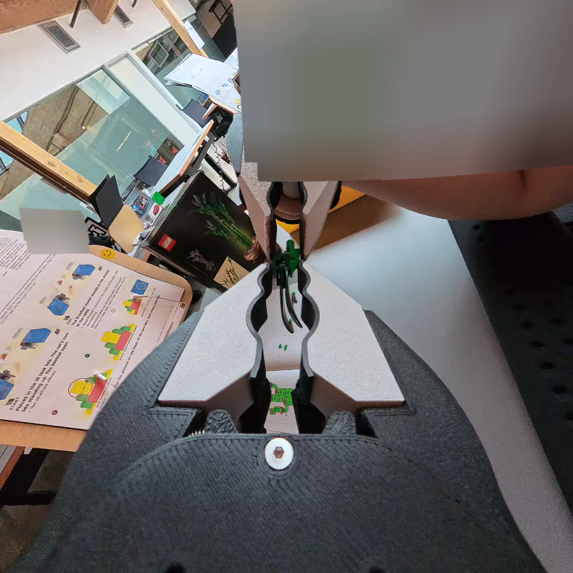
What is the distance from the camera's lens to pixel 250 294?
0.10 meters

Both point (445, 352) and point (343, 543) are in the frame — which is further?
point (445, 352)

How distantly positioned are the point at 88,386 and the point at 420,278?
0.56m

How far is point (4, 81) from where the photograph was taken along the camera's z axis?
335.0 cm

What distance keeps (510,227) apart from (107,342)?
64.6 cm

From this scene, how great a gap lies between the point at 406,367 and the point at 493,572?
41 millimetres

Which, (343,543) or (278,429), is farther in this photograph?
(278,429)

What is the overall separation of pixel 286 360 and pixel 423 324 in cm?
23.4

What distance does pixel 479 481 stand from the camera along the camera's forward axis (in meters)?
0.05

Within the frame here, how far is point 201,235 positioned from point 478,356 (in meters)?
0.50

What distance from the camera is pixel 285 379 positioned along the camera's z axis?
0.42 m

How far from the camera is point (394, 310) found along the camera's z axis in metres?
0.37

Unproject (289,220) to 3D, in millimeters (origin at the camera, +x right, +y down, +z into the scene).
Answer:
(3, -73, 269)

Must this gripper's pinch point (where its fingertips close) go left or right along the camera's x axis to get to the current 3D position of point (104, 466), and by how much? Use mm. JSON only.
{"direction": "left", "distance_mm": 39}

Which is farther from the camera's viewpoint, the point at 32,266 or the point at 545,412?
the point at 32,266

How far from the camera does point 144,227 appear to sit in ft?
6.65

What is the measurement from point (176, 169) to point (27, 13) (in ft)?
14.68

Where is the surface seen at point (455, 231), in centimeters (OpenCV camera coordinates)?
(25.6, -8.3, 36.3)

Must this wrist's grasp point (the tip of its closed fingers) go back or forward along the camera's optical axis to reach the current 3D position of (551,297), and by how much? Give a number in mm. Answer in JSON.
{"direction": "forward", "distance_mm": 99}

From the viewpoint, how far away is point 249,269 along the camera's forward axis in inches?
23.30

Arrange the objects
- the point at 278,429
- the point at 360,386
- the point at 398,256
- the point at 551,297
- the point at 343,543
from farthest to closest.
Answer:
the point at 398,256, the point at 278,429, the point at 551,297, the point at 360,386, the point at 343,543

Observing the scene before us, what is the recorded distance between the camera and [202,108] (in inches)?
161.12

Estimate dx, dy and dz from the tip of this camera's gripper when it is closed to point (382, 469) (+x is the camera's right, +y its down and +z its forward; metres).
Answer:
(0.020, 0.051, -0.105)

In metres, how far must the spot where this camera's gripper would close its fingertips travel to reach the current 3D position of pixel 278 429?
0.34

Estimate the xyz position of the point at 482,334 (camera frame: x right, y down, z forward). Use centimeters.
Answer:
(23.6, 5.8, 28.9)

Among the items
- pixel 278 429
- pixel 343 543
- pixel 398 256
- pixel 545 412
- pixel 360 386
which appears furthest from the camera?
pixel 398 256

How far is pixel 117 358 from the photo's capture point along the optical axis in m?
0.43
